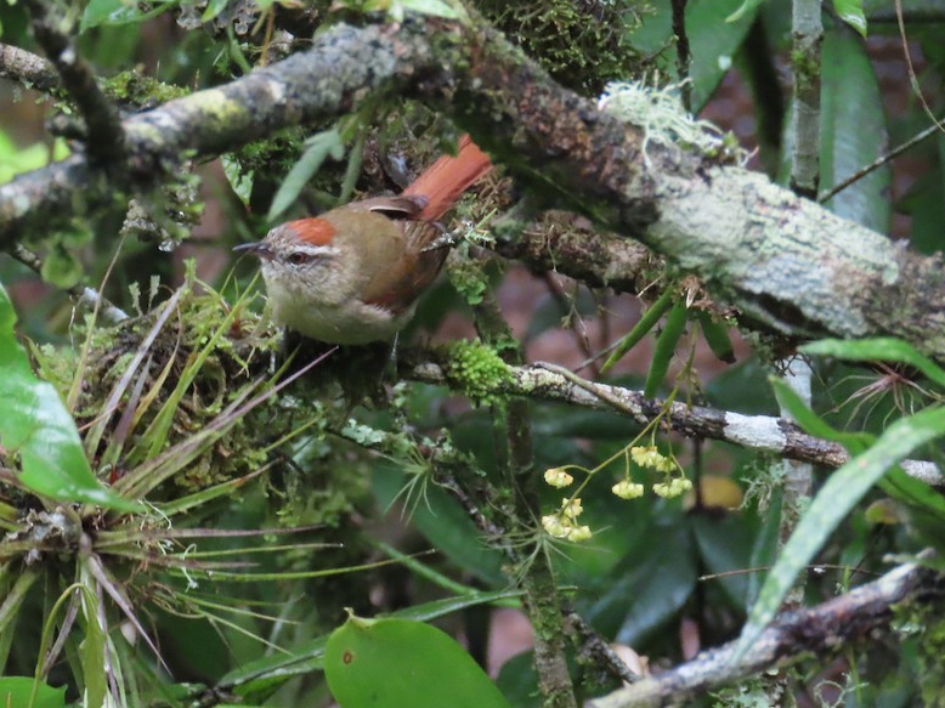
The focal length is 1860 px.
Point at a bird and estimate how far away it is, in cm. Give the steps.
Pixel: (366, 255)
Edges: (273, 319), (492, 164)
Size in the image = sqrt((492 - 273)**2 + (319 - 164)**2) = 268 px
Actual size ~ 14.7 cm
Distance = focal length * actual size / size in the image = 1860 * 14.7 / 268 = 102.0 cm
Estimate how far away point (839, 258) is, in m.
0.724
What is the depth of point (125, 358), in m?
0.955
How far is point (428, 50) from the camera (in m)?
0.699
